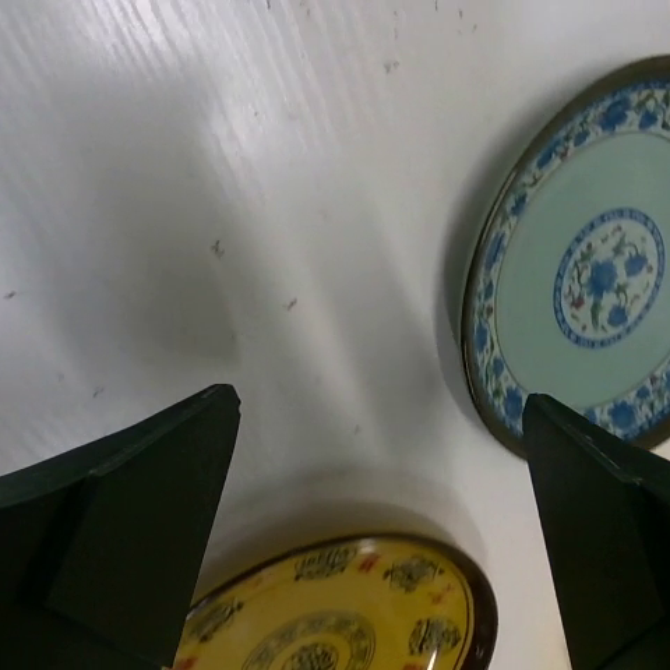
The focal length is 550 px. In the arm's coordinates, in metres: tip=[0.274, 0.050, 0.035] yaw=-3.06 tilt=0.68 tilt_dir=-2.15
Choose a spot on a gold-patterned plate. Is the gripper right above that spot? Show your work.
Gold-patterned plate: at (373, 600)
Going straight down, the gripper lands at: (338, 361)
Gap right in the image: about 0.010 m
Gap up in the image: about -0.103 m
Image right, in the arm's axes = (cos(yaw), sin(yaw)) = (cos(-3.06), sin(-3.06)) = (-0.997, -0.082)
Image up, in the arm's axes = (-sin(yaw), cos(yaw)) = (0.082, -0.997)
Move = gap right * image right + gap up * image up = 0.010 * (-0.997, -0.082) + (-0.103) * (0.082, -0.997) = (-0.018, 0.102) m
New position = tip + move = (0.274, 0.050) + (-0.018, 0.102) = (0.256, 0.152) m
Distance to move = sqrt((-0.018)^2 + 0.102^2) = 0.104 m
Lined up (within 0.02 m)? 0.104 >= 0.02, so no
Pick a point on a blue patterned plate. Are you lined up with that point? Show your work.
Blue patterned plate: at (624, 272)
Going straight down, the gripper lands at: (338, 361)
Gap right in the image: about 0.116 m
Gap up in the image: about 0.018 m
Image right, in the arm's axes = (cos(yaw), sin(yaw)) = (cos(-3.06), sin(-3.06)) = (-0.997, -0.082)
Image up, in the arm's axes = (-sin(yaw), cos(yaw)) = (0.082, -0.997)
Move = gap right * image right + gap up * image up = 0.116 * (-0.997, -0.082) + 0.018 * (0.082, -0.997) = (-0.114, -0.027) m
New position = tip + move = (0.274, 0.050) + (-0.114, -0.027) = (0.160, 0.023) m
Distance to move = sqrt((-0.114)^2 + (-0.027)^2) = 0.117 m
Lined up (within 0.02 m)? 0.117 >= 0.02, so no
